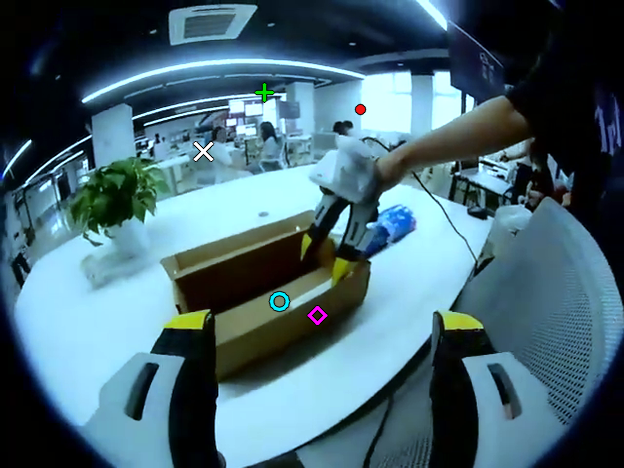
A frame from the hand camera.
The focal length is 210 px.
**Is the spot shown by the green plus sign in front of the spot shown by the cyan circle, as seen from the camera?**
Nope.

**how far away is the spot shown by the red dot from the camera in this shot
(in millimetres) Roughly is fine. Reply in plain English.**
The camera is separated from the spot shown by the red dot by 5312 millimetres.

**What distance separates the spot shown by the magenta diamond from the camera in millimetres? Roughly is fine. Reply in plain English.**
The spot shown by the magenta diamond sits 274 millimetres from the camera.

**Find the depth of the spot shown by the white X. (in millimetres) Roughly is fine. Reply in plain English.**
The spot shown by the white X sits 2047 millimetres from the camera.

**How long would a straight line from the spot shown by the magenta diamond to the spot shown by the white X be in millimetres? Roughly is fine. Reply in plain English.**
Between the spot shown by the magenta diamond and the spot shown by the white X, the distance is 2461 millimetres.

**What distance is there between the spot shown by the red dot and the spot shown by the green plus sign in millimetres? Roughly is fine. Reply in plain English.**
Straight-line distance, the spot shown by the red dot to the spot shown by the green plus sign: 3182 millimetres.

